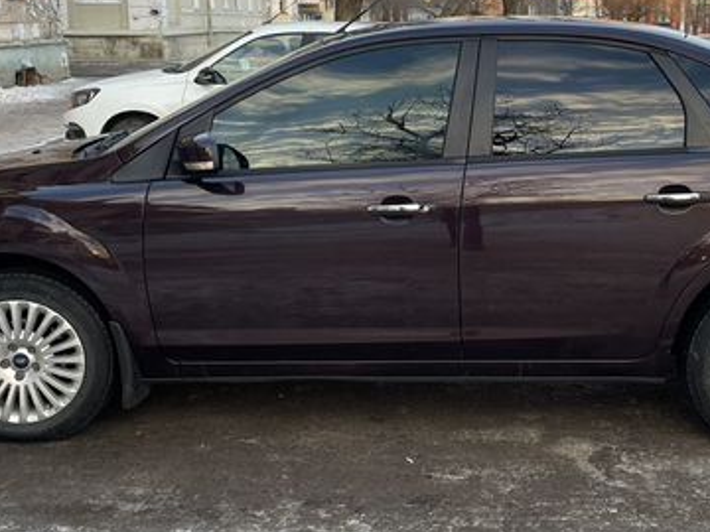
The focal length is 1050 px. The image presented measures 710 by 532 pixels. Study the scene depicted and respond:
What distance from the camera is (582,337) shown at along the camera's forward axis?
13.6 feet

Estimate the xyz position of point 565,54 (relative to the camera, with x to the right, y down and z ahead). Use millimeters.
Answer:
(861, -870, 4223)

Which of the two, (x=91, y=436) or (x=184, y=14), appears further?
(x=184, y=14)

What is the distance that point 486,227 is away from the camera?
4077 mm

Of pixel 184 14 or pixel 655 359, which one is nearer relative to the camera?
pixel 655 359

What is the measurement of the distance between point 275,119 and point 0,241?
47.0 inches

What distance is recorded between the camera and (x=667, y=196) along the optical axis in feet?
13.1

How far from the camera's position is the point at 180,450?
441 centimetres

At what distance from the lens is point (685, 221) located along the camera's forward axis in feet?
13.1

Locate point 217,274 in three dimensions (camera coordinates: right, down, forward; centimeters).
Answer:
(-54, 3, 425)

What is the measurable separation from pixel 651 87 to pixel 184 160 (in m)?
1.90

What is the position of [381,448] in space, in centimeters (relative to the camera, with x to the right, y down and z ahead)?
(11, 74, 434)

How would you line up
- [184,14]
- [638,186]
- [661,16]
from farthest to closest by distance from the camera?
[661,16], [184,14], [638,186]

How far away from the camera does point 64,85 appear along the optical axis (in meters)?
25.6

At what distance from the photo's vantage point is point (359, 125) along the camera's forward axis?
4.27 metres

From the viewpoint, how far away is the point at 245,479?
4091 millimetres

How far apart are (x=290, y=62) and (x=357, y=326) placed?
1.13 metres

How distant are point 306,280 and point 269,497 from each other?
841mm

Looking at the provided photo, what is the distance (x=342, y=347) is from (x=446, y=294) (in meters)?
0.48

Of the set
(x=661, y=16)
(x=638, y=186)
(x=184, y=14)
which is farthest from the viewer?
(x=661, y=16)

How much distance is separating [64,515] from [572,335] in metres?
2.00

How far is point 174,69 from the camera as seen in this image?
11883 mm
